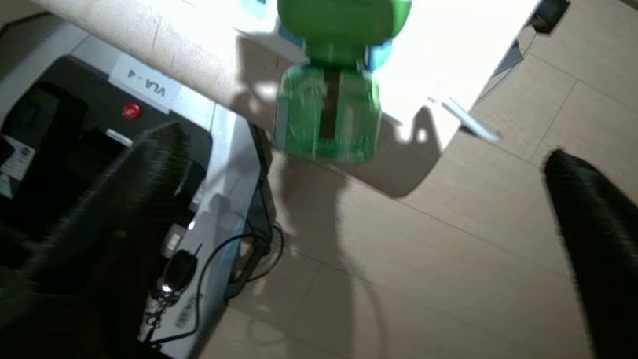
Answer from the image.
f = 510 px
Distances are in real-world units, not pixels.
As the crow flies, the spot at pixel x=518, y=273 to the spot at pixel x=483, y=257 is 8.9cm.
As the crow flies, the spot at pixel x=576, y=99 to the spot at pixel x=340, y=320 is 73.8cm.
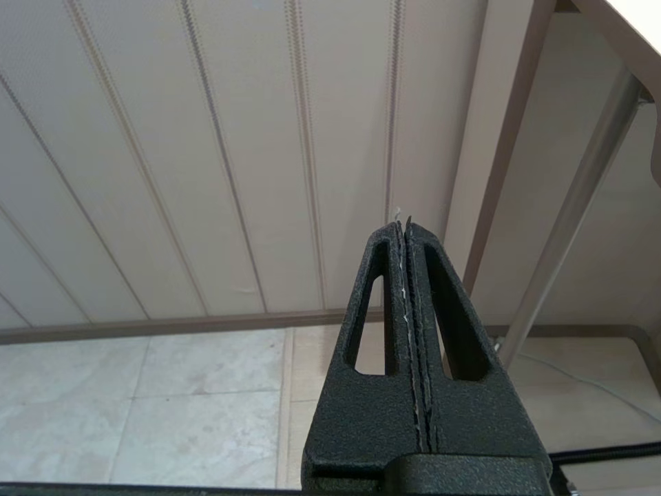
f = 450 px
As the crow flies, the spot at pixel x=231, y=340 to the spot at pixel x=286, y=403 is 20.8cm.
As the crow flies, the spot at pixel x=602, y=158 to the spot at pixel x=237, y=463 is 82.9cm.
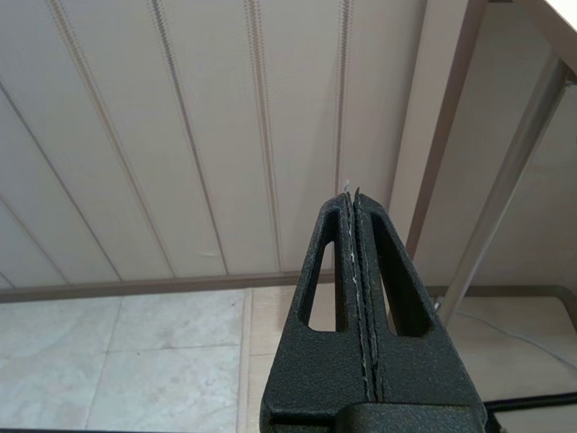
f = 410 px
As the crow flies, the spot at pixel x=320, y=143 to the spot at pixel x=48, y=80 is 44.1cm.
As the crow flies, the spot at pixel x=68, y=100 to the spot at pixel x=184, y=248 is 40.0cm.
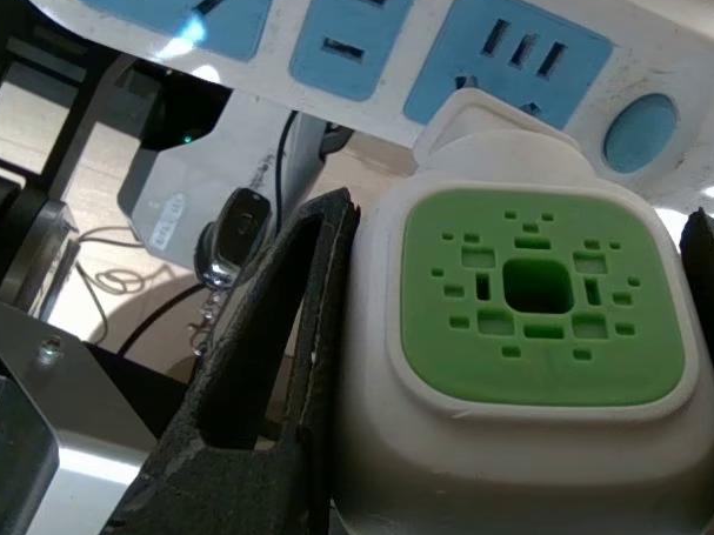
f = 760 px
As the crow flies, the spot at pixel x=413, y=209 to the spot at pixel x=151, y=22 is 8.5cm.
As the crow flies, the spot at pixel x=509, y=188 to the spot at pixel x=29, y=482 is 29.4cm.
